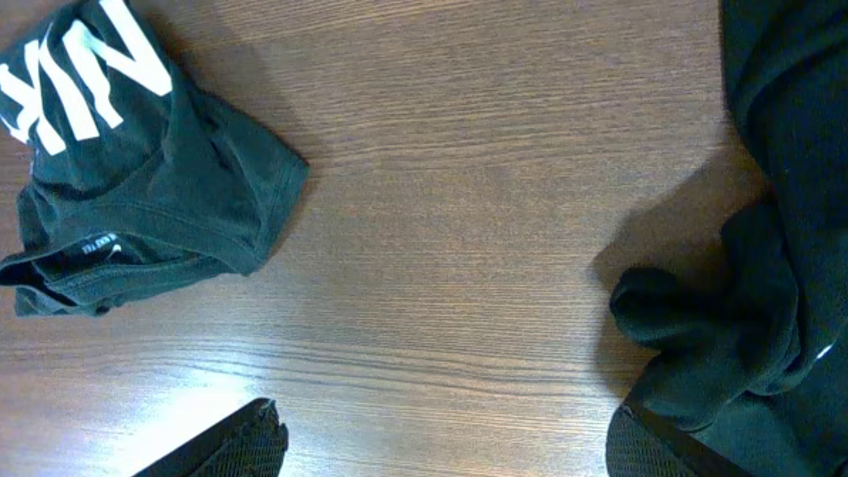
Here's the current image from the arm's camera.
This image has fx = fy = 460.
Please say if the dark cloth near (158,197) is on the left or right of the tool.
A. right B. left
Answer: B.
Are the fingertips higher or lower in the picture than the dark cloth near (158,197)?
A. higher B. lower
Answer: B.
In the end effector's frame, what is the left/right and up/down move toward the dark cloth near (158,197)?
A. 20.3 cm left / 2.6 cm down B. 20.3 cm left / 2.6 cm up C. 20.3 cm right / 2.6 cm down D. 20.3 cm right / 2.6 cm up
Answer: A.
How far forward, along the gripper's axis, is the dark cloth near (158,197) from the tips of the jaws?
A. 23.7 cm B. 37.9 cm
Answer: A.
